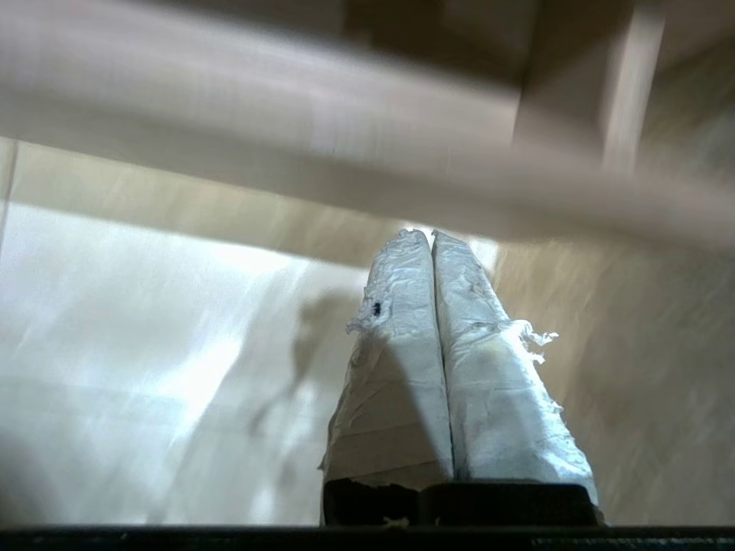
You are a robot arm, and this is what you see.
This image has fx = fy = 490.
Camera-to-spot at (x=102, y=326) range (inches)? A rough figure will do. 22 inches
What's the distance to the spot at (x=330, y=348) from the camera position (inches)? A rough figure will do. 23 inches
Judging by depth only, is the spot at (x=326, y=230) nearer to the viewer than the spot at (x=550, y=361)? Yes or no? No
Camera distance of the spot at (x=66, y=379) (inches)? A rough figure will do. 22 inches
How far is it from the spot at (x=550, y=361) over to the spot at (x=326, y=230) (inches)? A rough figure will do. 11 inches
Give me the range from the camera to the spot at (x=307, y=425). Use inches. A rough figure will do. 23 inches
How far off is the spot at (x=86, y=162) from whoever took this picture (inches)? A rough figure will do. 22 inches
